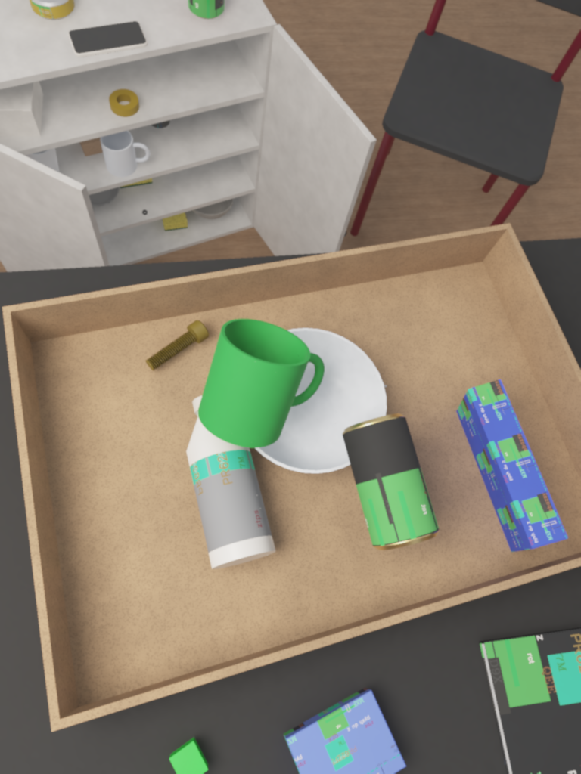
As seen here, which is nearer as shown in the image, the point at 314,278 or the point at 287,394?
the point at 287,394

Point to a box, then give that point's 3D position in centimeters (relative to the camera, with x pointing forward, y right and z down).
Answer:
(509, 469), at (58.6, 22.2, 8.3)

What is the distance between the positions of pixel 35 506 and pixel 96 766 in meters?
0.242

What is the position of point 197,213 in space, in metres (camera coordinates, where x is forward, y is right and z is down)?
(1.792, -0.287, -0.538)

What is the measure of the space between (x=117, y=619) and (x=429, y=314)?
1.664 feet

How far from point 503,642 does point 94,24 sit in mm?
1313

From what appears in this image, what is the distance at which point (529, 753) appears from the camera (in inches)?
22.06

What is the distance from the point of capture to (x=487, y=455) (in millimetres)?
619

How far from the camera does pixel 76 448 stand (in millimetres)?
627

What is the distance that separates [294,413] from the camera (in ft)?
2.184

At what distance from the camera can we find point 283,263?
0.662 metres

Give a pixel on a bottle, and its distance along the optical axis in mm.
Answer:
(228,499), 562 mm

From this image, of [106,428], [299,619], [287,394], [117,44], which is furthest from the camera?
[117,44]

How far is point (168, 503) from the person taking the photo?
61.7 centimetres

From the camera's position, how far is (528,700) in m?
0.578

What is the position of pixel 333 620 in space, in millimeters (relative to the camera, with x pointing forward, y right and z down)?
(593, 44, 240)

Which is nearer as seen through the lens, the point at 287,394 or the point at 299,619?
the point at 287,394

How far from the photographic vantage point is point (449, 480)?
665mm

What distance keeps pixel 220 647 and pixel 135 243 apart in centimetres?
145.8
